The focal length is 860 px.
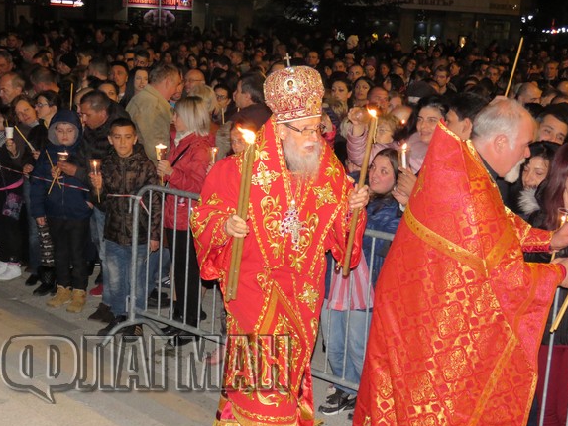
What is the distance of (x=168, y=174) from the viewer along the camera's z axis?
263 inches

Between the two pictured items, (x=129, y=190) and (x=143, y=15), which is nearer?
(x=129, y=190)

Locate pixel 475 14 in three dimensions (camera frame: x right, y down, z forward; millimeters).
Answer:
(8927, -9274, 40078)

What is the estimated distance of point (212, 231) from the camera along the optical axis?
445 cm

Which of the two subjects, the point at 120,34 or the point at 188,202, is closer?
the point at 188,202

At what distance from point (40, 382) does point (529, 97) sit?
6.89 m

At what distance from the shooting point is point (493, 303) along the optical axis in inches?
148

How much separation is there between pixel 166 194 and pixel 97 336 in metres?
1.29

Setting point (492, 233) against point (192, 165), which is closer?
point (492, 233)

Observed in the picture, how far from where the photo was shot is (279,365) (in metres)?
4.53

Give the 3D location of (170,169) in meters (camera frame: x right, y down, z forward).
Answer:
(-0.88, -0.33, 6.62)

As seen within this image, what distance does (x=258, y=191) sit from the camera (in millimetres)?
4492

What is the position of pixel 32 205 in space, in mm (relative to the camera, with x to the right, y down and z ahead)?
(-2347, -69, 8019)

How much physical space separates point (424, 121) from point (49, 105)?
3911mm

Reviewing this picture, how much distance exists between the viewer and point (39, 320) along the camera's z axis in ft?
24.7

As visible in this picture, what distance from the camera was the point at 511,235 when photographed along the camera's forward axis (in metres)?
3.77

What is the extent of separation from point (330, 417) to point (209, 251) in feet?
6.07

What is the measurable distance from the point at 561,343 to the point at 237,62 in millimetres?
13441

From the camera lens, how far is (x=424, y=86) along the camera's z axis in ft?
34.5

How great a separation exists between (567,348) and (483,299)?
104 cm

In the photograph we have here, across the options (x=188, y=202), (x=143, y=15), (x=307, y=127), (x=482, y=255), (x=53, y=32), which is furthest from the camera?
(x=143, y=15)

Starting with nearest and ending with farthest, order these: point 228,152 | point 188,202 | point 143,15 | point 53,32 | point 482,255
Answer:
point 482,255 < point 188,202 < point 228,152 < point 53,32 < point 143,15

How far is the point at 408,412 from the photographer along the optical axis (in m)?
3.95
